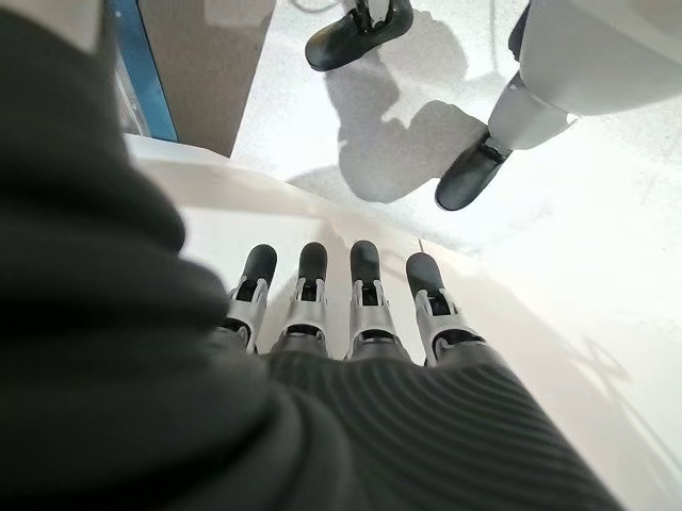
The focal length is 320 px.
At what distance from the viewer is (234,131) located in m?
0.601

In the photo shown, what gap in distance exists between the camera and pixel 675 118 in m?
0.445

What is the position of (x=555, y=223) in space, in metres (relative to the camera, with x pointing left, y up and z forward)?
(-0.394, 0.056, 0.519)

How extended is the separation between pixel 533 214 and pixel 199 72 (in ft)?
2.107

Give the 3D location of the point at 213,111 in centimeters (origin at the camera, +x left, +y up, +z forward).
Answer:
(19.0, 27.8, 60.5)

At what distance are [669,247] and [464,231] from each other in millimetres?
301

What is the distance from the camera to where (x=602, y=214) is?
1.638ft

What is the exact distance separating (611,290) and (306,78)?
628 millimetres

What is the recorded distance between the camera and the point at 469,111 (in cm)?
51.9

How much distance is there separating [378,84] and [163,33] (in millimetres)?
420

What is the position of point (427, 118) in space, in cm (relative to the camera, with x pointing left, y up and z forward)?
(-19.1, 23.3, 53.5)

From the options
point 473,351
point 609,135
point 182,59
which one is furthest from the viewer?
point 182,59

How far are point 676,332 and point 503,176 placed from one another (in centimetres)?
38.3

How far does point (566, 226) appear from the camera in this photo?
1.693 feet

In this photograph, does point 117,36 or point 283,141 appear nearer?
point 117,36

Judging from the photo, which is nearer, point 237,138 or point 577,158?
point 577,158

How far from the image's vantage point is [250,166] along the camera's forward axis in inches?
24.50

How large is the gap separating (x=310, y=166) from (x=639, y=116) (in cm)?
50.6

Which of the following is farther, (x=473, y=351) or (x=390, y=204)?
(x=390, y=204)

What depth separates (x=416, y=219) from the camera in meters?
0.570

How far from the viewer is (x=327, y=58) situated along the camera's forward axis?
52.0 cm

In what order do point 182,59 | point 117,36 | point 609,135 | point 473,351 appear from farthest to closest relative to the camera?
1. point 182,59
2. point 609,135
3. point 117,36
4. point 473,351

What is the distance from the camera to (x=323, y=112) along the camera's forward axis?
1.881 ft
